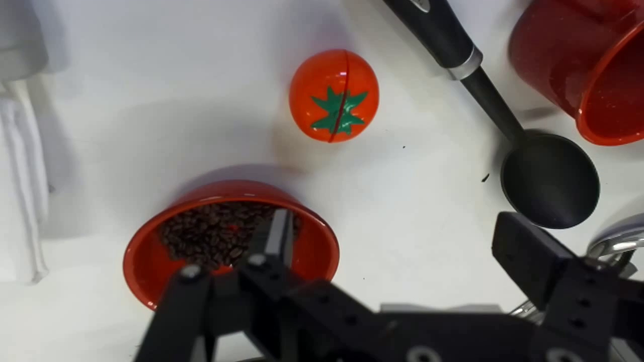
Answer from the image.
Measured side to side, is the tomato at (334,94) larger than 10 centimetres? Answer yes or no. no
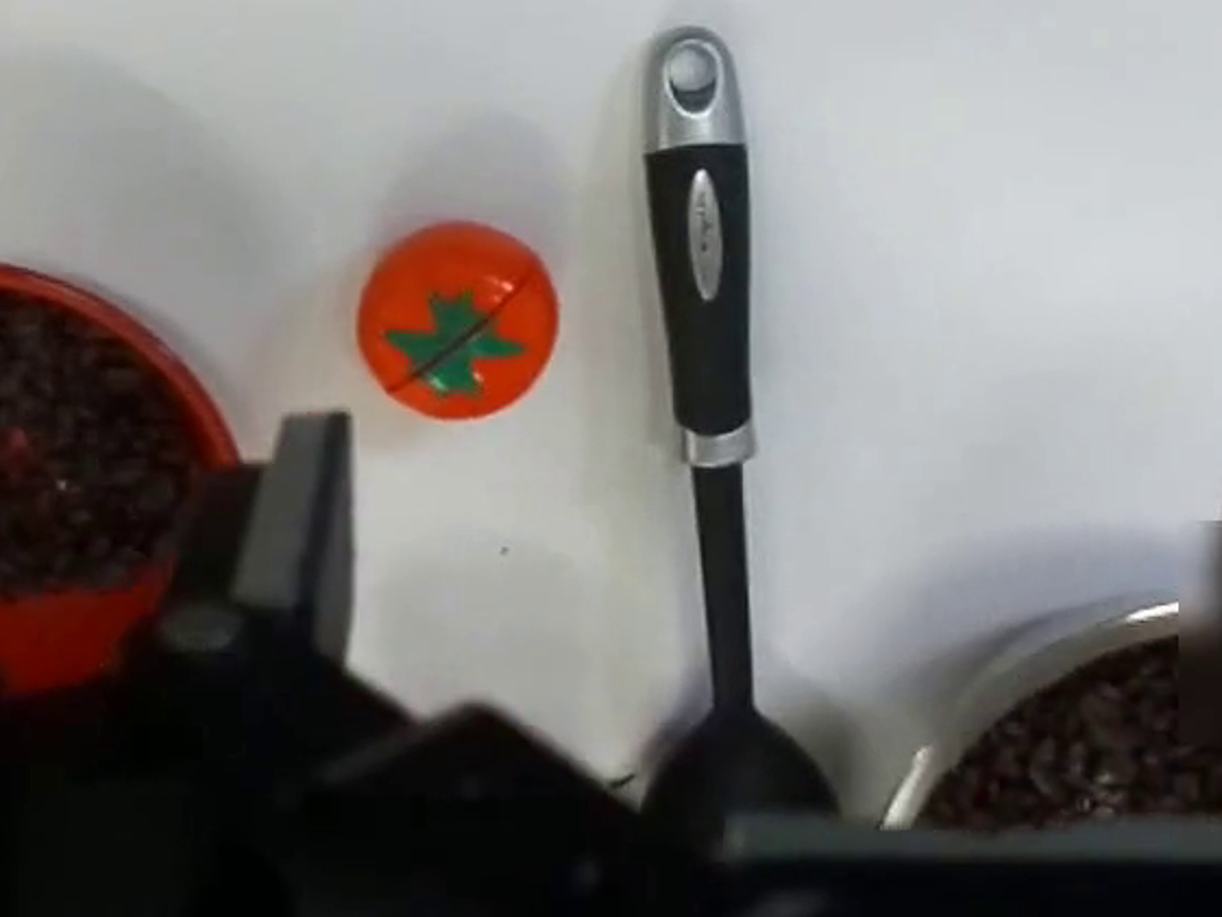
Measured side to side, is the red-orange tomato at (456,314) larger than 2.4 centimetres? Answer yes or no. yes
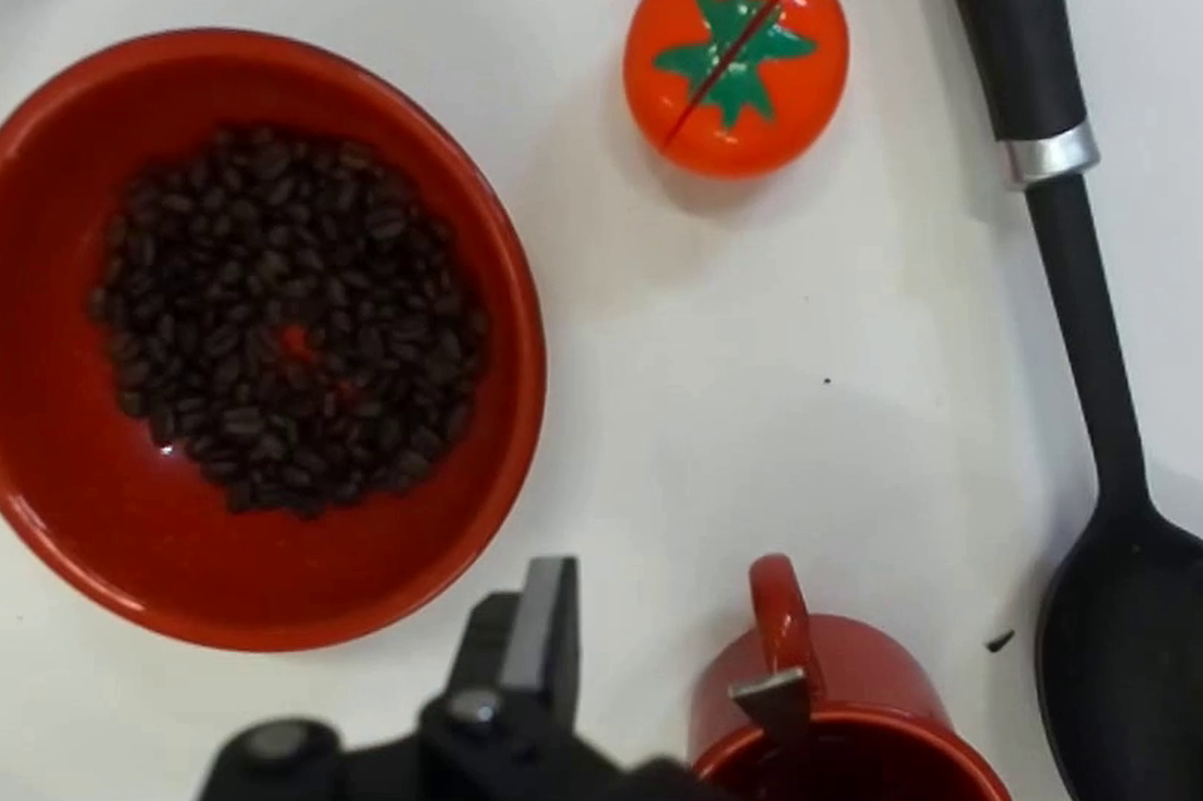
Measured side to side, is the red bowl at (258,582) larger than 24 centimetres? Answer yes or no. no
